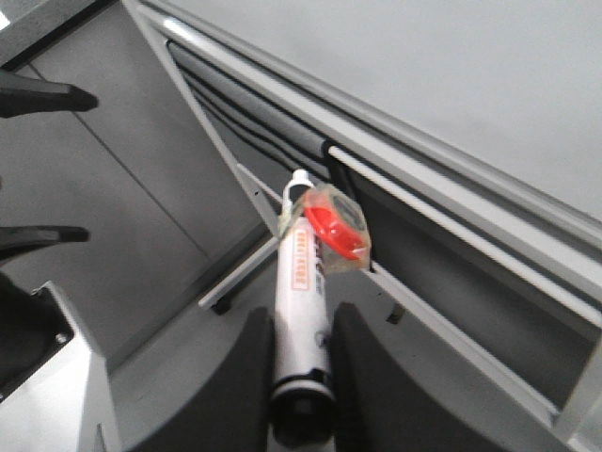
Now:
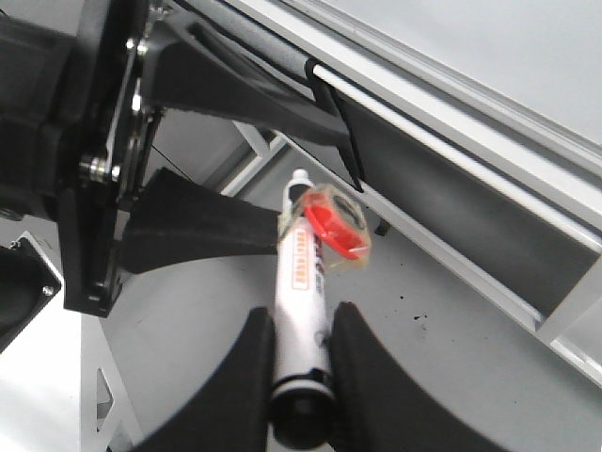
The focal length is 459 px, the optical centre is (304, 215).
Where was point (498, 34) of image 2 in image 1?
[496, 116]
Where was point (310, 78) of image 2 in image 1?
[326, 158]
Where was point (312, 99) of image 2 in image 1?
[327, 177]
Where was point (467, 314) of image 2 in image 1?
[481, 412]
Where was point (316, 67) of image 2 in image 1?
[332, 148]
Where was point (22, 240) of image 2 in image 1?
[43, 289]
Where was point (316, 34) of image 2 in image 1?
[335, 118]
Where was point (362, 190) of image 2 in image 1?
[374, 270]
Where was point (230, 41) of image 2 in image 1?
[257, 125]
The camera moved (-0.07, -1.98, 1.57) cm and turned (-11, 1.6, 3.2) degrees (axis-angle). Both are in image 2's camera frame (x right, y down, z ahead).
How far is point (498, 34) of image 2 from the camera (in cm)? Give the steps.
In image 1: (496, 116)
Lens distortion: small
With the camera's turn undone = (496, 116) rotated by (11, -1.6, -3.2) degrees = (484, 9)
Disparity in y = 9 - 34 = -25 px
Pixels from centre = 9 - 215 = -206 px
Depth = (focal length · move down - pixels from centre · move ahead) / disparity = (459 · (-1.98) - (-206) · 1.57) / (-25) = (-908.82 - (-323.42)) / (-25) = -585.4 / (-25) = 23.4 cm
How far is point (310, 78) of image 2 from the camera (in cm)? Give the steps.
In image 1: (326, 158)
Lens distortion: small
With the camera's turn undone = (326, 158) rotated by (11, -1.6, -3.2) degrees = (308, 64)
Disparity in y = 64 - 78 = -14 px
Pixels from centre = 64 - 215 = -151 px
Depth = (focal length · move down - pixels from centre · move ahead) / disparity = (459 · (-1.98) - (-151) · 1.57) / (-14) = (-908.82 - (-237.07)) / (-14) = -671.75 / (-14) = 48.0 cm
